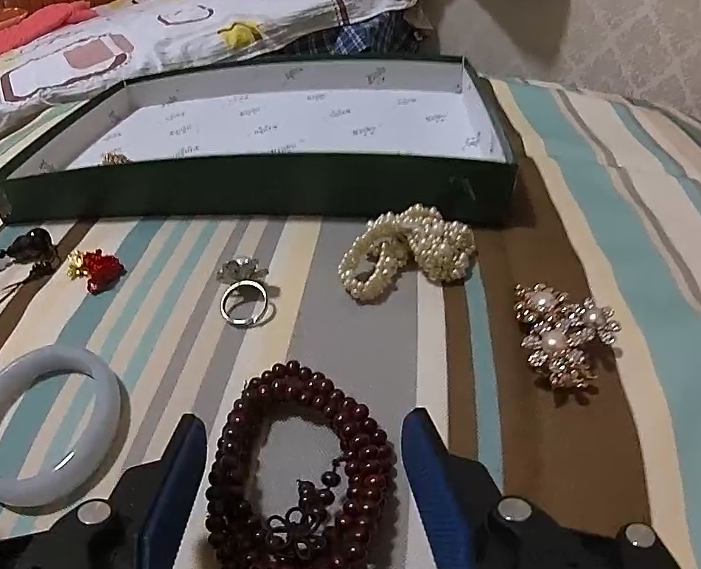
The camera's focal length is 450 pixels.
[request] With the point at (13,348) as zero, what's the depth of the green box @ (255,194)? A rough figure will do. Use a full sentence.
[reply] Relative to the camera, the green box @ (255,194) is deeper than the point at (13,348) by 6 centimeters.
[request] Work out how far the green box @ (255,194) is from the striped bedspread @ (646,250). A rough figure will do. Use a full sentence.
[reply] Taking depth into account, the green box @ (255,194) and the striped bedspread @ (646,250) are 21 centimeters apart.
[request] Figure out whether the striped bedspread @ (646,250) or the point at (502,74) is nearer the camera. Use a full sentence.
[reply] Of the point at (502,74) and the striped bedspread @ (646,250), the shallower in depth is the striped bedspread @ (646,250).
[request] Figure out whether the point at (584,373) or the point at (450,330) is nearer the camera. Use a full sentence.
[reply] From the camera's viewpoint, the closer of the point at (450,330) and the point at (584,373) is the point at (584,373).
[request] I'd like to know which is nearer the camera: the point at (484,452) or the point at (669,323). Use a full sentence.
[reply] Between the point at (484,452) and the point at (669,323), the one more in the foreground is the point at (484,452).
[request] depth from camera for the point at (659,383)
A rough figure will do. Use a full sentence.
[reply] The distance between the lens and the point at (659,383) is 14 centimeters.
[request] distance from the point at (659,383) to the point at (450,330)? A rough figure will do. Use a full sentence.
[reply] The Euclidean distance from the point at (659,383) to the point at (450,330) measures 9 centimeters.
